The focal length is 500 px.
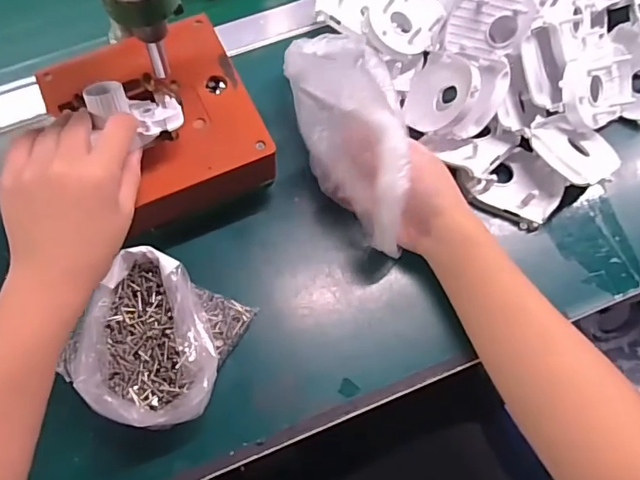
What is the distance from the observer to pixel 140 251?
34.5 centimetres

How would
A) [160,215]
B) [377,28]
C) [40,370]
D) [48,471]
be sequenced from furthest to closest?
1. [377,28]
2. [160,215]
3. [48,471]
4. [40,370]

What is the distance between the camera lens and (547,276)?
1.408 feet

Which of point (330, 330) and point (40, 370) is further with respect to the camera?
point (330, 330)

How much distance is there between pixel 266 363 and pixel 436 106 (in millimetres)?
257

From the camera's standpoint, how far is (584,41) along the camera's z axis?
0.473m

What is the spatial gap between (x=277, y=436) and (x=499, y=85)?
1.063ft

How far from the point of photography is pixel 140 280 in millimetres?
364

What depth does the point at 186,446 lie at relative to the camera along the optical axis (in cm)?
36.4

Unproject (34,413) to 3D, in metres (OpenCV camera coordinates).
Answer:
(-0.168, 0.102, 0.277)

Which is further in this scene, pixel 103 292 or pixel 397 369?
pixel 397 369

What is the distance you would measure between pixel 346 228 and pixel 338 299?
6.5 cm

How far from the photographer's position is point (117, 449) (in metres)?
0.357

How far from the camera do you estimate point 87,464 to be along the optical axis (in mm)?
347

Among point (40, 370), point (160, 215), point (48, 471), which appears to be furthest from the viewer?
point (160, 215)

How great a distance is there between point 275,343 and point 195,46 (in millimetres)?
249

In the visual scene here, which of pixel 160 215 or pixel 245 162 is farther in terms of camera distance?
pixel 160 215

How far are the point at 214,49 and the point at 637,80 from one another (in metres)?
0.406

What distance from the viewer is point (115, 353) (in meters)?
0.341

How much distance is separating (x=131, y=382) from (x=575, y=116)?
41.0 cm

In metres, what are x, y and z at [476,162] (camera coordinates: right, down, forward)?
(0.126, -0.064, 0.425)

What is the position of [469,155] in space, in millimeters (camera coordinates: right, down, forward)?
(121, -70, 427)

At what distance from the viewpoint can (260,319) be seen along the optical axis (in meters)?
0.395
